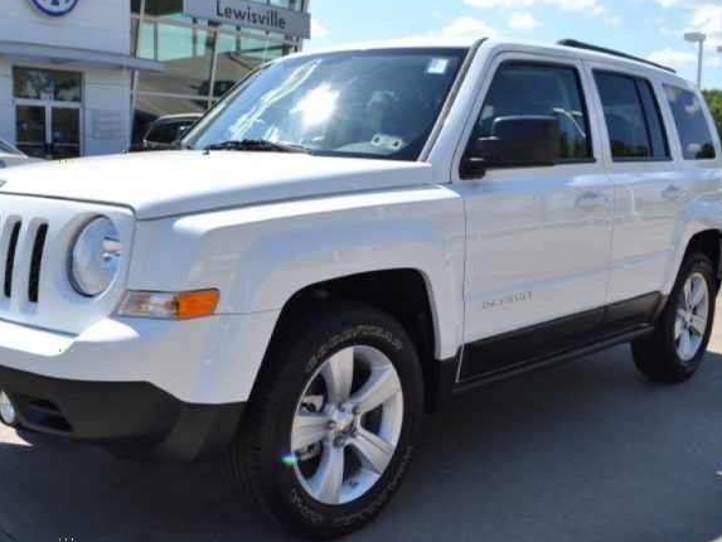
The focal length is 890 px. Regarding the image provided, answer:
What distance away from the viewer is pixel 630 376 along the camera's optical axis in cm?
599

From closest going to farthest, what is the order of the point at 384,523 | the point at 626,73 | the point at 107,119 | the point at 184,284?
the point at 184,284 → the point at 384,523 → the point at 626,73 → the point at 107,119

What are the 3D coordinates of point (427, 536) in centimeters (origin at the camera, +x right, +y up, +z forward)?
(25, -101, 338)

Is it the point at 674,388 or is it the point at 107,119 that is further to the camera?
the point at 107,119

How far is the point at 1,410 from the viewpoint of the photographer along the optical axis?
301 cm

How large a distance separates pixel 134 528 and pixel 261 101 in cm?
212

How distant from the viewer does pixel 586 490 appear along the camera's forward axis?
393cm

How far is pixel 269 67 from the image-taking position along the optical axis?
4.71 metres

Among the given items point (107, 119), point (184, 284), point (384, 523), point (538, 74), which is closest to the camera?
point (184, 284)

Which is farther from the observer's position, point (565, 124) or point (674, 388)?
point (674, 388)

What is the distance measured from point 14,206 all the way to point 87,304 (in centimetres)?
58

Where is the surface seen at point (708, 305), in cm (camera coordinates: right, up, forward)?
(232, -23, 608)

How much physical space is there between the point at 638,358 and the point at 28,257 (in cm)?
401

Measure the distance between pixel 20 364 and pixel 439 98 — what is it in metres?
2.07

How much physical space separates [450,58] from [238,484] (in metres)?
2.11

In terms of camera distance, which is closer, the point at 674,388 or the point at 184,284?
the point at 184,284

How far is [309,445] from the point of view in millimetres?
3217

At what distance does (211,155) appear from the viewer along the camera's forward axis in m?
3.76

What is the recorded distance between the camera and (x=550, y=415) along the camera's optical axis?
5027 mm

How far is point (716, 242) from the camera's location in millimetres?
6065

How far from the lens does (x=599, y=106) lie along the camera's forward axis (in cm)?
472

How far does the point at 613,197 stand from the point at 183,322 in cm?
271

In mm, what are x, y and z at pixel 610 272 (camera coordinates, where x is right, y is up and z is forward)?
(1292, -11, 4694)
